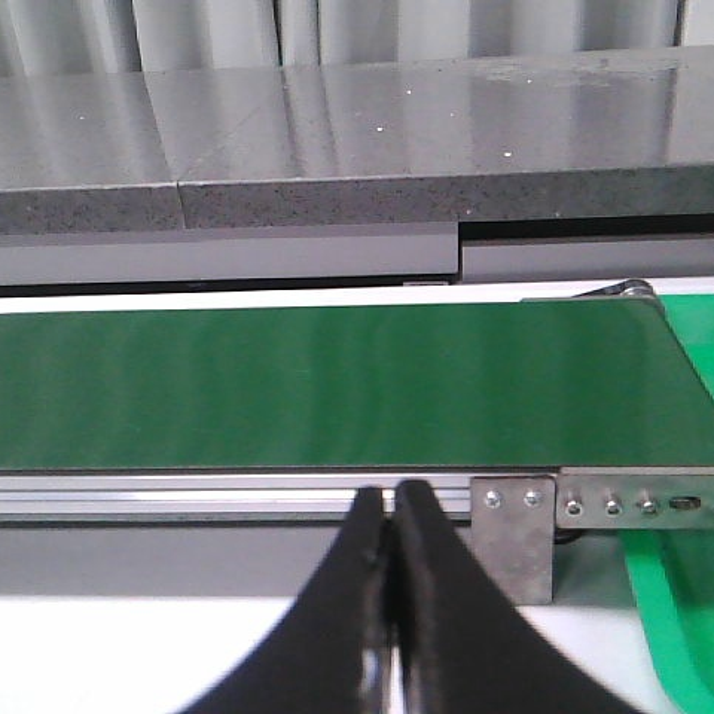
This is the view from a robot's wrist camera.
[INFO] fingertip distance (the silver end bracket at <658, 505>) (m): 0.200
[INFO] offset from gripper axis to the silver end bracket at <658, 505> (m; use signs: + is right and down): 0.101, 0.089
